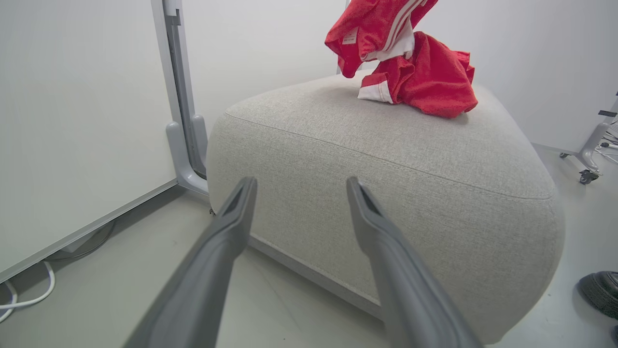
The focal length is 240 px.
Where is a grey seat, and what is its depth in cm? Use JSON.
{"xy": [386, 159], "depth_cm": 29.4}
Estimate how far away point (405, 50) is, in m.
0.370
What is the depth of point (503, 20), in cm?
97.0
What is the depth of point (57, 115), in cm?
40.0
